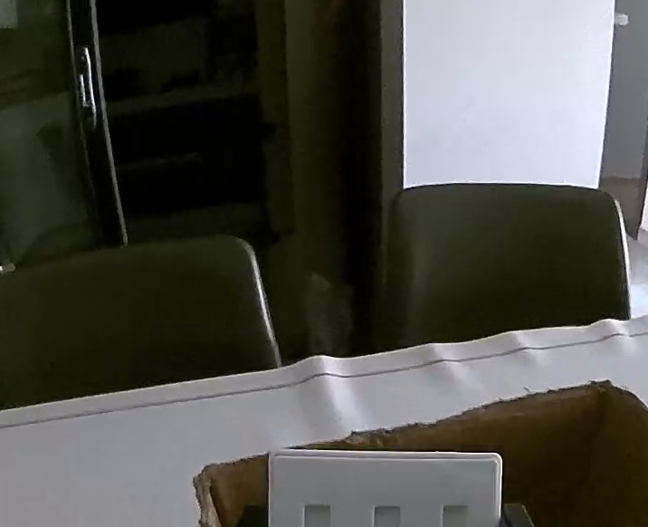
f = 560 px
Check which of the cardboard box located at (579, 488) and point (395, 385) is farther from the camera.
point (395, 385)

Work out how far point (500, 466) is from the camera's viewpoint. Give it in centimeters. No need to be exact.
10 cm

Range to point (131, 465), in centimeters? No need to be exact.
45 cm

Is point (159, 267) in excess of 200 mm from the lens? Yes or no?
yes

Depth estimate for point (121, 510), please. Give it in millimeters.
400 mm

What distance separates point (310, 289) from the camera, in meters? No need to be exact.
1.73 m

